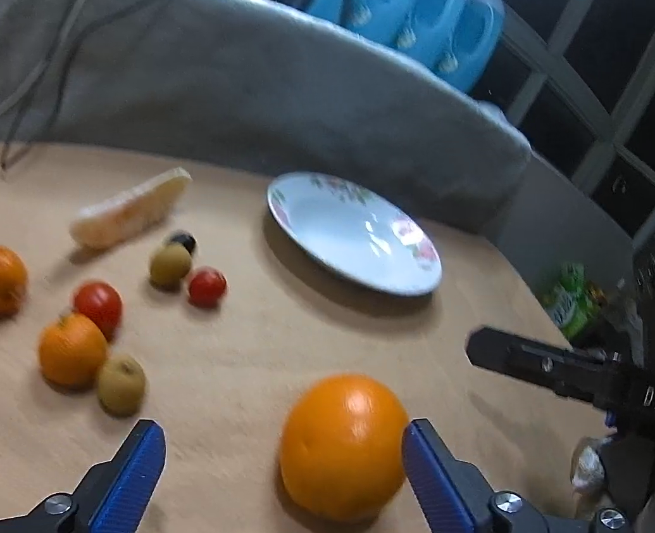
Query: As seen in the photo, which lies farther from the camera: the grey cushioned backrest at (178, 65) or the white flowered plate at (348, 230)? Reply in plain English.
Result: Ranking the grey cushioned backrest at (178, 65) and the white flowered plate at (348, 230) by depth, the farther comes out as the white flowered plate.
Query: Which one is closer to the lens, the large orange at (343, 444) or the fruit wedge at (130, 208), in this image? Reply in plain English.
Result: In the depth comparison of the large orange at (343, 444) and the fruit wedge at (130, 208), the closer one is the large orange.
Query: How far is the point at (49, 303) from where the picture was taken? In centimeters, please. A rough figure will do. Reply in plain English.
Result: The point at (49, 303) is at a depth of 19 cm.
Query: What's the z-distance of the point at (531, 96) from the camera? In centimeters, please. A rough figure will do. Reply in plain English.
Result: From the viewpoint of this photo, the point at (531, 96) is 132 cm away.
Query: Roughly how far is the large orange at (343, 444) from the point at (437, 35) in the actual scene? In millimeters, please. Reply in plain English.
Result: The straight-line distance between the large orange at (343, 444) and the point at (437, 35) is 699 mm.
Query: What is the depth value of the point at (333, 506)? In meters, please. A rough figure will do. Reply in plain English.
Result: The camera sees the point at (333, 506) at a depth of 0.14 m.
